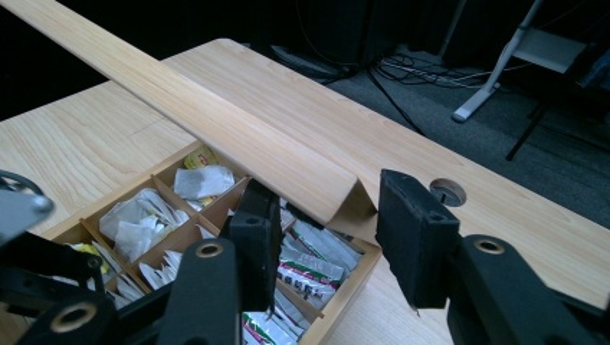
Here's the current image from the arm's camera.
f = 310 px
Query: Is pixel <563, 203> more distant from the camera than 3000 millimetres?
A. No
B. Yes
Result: A
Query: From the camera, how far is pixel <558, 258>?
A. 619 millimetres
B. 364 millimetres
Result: B
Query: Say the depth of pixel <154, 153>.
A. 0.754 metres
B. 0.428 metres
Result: B
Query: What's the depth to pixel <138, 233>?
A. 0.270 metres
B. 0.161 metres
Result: A
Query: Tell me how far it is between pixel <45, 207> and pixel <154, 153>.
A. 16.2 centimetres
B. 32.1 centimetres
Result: B
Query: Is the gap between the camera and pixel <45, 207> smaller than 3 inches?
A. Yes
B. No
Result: B
